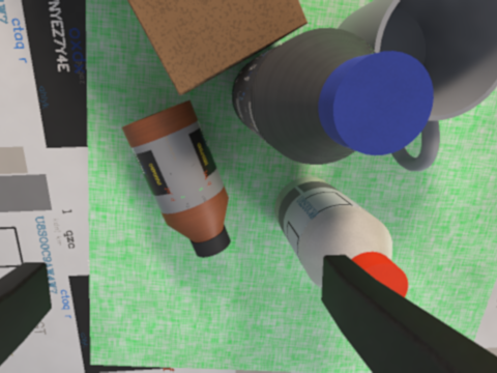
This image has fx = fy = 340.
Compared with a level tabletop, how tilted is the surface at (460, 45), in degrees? about 89 deg
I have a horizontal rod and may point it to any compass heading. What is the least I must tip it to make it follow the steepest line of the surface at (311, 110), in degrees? about 64 deg
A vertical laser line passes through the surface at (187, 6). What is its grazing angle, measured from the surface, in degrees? about 90 deg
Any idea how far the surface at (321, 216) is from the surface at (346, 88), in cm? about 12.5cm
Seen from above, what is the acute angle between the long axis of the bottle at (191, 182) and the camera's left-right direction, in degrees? about 70 deg
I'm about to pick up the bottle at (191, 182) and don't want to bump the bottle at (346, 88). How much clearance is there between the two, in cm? about 2.8cm
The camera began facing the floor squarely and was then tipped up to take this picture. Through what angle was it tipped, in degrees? about 18 deg
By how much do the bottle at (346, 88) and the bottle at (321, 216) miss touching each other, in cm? about 4.4cm
